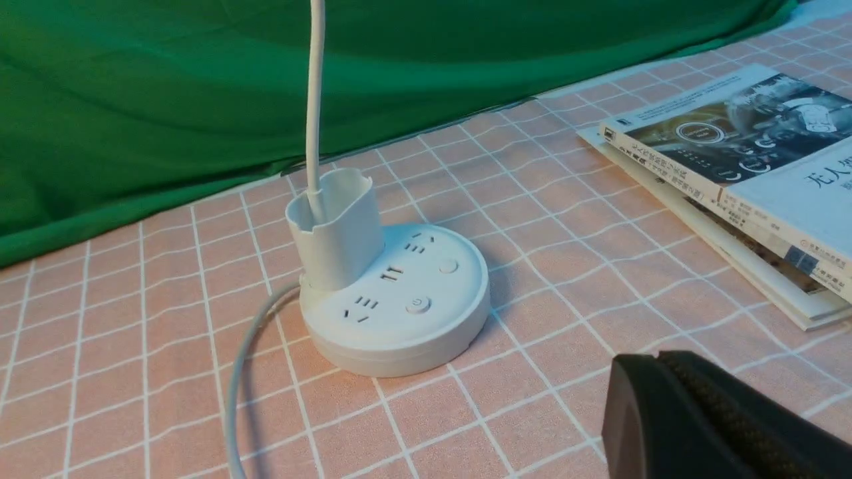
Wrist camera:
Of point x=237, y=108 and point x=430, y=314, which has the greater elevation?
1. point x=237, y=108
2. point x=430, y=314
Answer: 1
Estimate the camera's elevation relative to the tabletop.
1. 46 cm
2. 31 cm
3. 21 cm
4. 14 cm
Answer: 2
